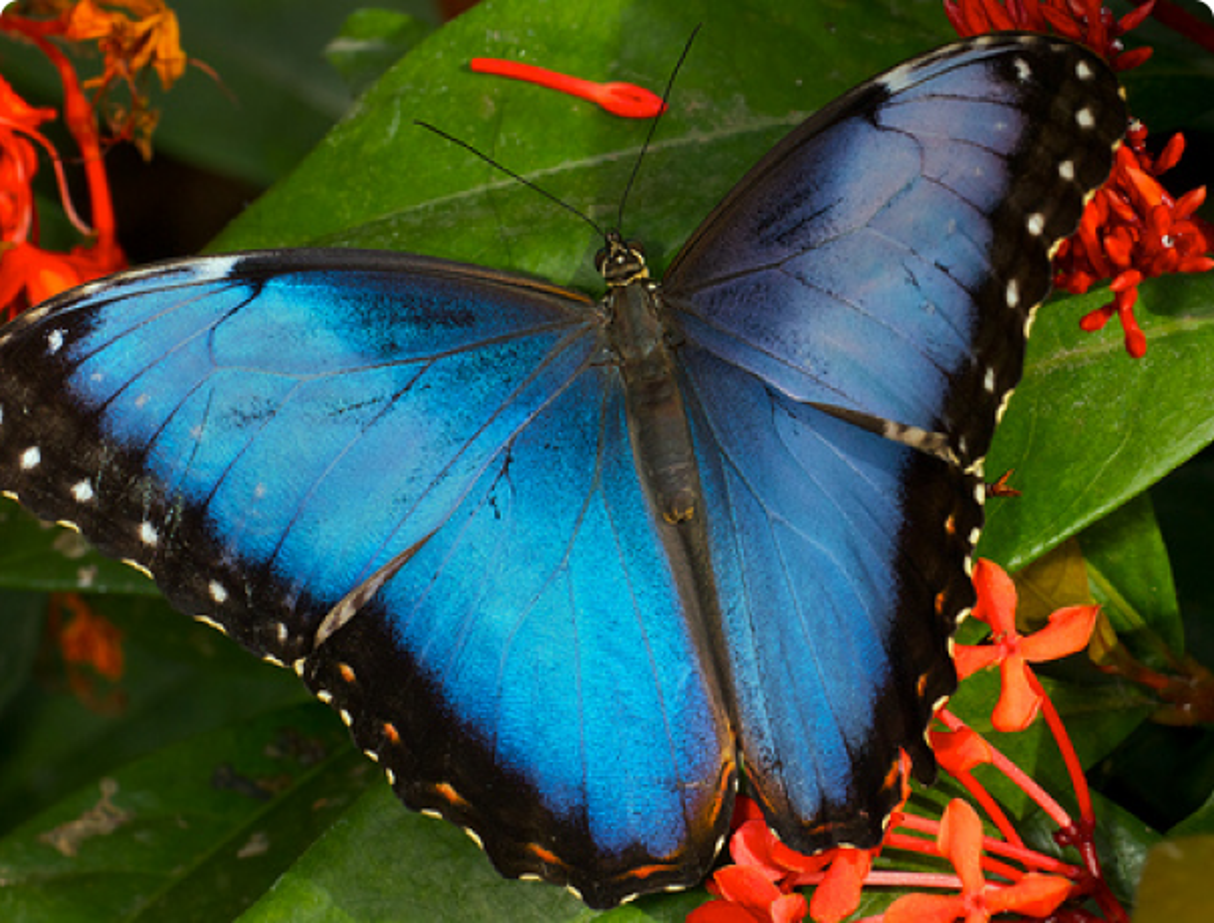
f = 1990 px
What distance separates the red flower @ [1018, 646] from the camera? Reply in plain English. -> It's 21 cm away.
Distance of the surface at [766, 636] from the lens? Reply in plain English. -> Its depth is about 22 cm.
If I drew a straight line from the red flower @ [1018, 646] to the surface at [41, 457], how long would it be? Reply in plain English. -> About 11 cm, straight-line.
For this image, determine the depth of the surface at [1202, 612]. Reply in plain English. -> The surface at [1202, 612] sits about 25 cm away.
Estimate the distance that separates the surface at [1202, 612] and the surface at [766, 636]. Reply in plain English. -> About 7 cm, straight-line.
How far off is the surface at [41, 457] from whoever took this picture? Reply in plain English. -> The depth is 22 cm.
